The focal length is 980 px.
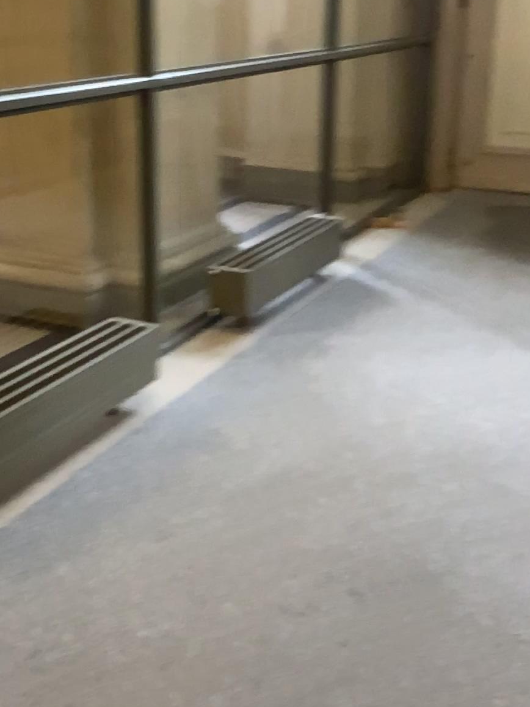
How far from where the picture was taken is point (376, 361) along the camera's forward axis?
4.11 meters

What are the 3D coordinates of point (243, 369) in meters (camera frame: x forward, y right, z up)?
(4.00, -0.09, -0.07)

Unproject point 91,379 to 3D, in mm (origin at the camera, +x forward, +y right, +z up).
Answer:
(3218, -566, -84)

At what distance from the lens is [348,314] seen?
4.66 m

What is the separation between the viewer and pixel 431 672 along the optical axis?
2288 mm

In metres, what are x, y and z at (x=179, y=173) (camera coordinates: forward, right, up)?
(4.86, -0.43, 0.90)

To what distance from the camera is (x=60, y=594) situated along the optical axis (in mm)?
2529

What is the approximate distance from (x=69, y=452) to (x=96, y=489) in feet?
0.87

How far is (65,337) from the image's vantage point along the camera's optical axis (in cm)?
360

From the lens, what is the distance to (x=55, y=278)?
4551 millimetres

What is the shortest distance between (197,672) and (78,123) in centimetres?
285

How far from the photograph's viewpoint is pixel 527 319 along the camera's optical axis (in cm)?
461

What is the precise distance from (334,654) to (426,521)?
0.67m

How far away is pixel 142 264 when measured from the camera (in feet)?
15.2

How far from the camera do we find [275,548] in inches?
108
